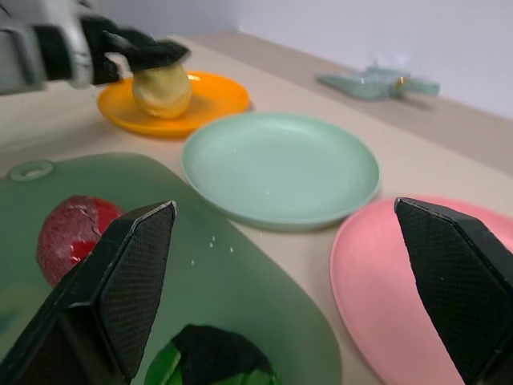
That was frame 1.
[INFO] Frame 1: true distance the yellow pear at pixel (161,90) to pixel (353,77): 0.32 m
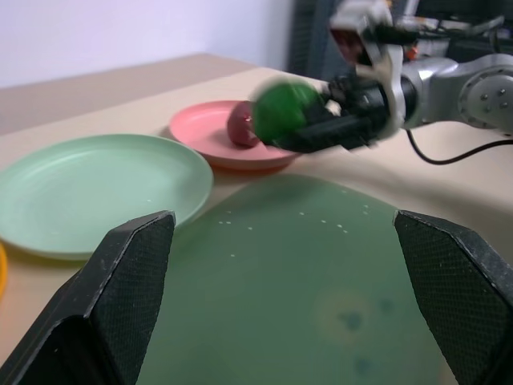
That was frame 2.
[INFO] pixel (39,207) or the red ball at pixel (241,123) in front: Pixel (39,207)
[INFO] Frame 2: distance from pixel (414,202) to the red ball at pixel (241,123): 0.22 m
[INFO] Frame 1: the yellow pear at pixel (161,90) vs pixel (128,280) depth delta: 0.30 m
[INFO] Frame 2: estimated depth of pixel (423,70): 0.30 m
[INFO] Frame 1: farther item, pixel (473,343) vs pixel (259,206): Pixel (259,206)
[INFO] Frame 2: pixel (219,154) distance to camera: 0.39 m
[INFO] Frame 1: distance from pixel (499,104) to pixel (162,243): 0.60 m
